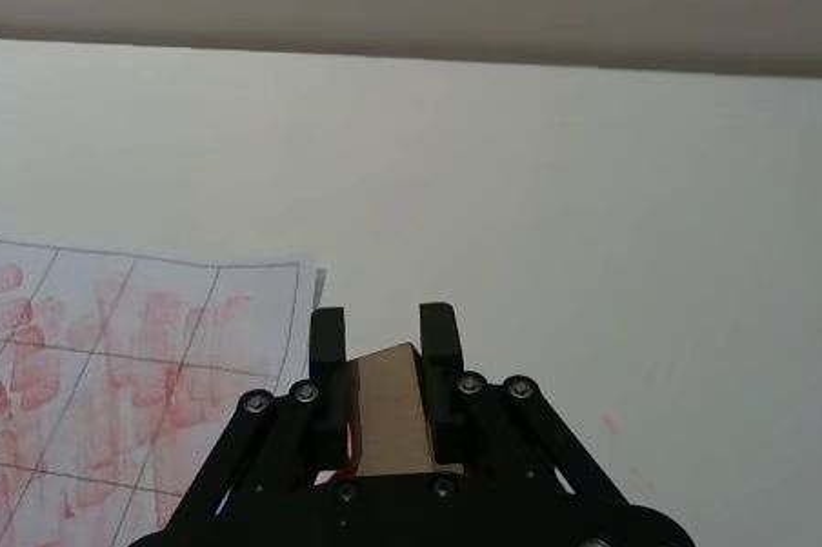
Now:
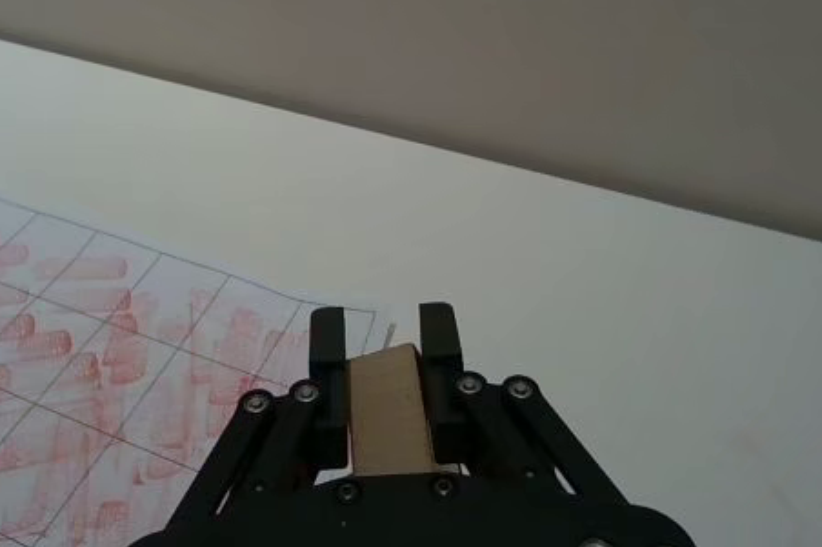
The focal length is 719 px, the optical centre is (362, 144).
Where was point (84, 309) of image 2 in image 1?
out of view
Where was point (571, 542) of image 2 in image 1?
on the gripper
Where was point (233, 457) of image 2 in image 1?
on the gripper
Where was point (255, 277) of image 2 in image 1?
[165, 252]
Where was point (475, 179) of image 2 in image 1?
[394, 83]
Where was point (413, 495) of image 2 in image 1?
on the gripper
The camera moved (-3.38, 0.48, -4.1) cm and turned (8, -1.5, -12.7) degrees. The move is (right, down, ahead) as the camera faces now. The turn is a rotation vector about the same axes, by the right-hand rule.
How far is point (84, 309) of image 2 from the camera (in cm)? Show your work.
Same point in image 1: out of view, so can't triangulate
Depth by eye ≈ 29.5 cm
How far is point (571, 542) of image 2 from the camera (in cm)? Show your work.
Same point in image 1: it moves with the camera, so can't triangulate
Depth by eye ≈ 9.8 cm
